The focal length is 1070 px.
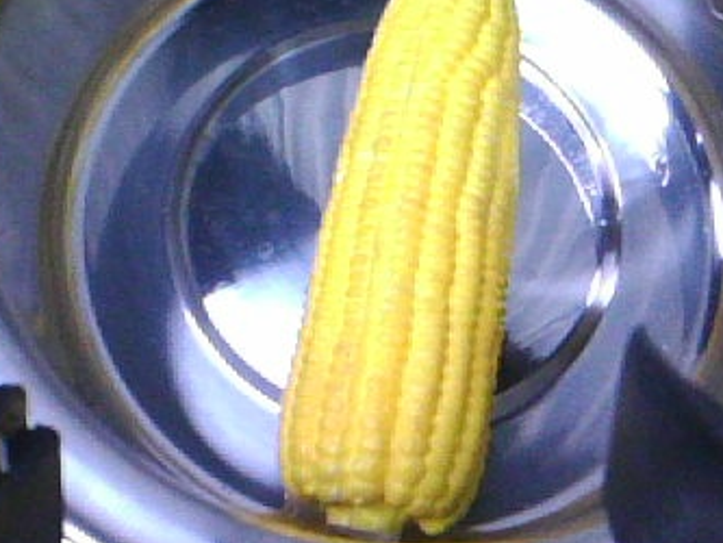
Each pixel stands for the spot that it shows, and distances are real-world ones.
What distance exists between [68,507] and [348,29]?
0.647 ft

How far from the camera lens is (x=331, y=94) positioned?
34.3 cm

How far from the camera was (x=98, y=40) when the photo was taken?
0.293m

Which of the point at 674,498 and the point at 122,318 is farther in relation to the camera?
the point at 122,318

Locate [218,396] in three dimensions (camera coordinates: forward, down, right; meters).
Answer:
(0.303, 0.035, -0.040)

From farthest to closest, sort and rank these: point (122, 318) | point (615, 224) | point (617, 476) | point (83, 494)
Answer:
point (615, 224)
point (122, 318)
point (83, 494)
point (617, 476)

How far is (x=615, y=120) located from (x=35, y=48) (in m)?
0.169

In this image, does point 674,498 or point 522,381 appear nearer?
point 674,498

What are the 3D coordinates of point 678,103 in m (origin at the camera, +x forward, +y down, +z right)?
(0.307, -0.048, 0.090)

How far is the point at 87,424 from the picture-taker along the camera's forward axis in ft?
0.697

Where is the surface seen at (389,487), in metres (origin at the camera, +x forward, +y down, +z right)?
(0.239, 0.046, 0.006)

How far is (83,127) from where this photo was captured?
293 mm

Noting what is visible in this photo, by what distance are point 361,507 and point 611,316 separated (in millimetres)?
109

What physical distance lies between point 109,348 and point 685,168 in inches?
6.56

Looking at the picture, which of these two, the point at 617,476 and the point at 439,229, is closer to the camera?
the point at 617,476

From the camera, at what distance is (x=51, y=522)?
0.374ft

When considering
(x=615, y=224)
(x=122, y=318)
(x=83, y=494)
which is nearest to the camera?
(x=83, y=494)

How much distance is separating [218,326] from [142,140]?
0.060m

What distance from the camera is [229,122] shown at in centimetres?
33.4

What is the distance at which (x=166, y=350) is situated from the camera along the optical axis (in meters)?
0.301

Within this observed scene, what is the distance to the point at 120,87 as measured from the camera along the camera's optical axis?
1.000 ft

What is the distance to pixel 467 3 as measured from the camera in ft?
0.939

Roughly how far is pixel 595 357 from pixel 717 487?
22.0 centimetres
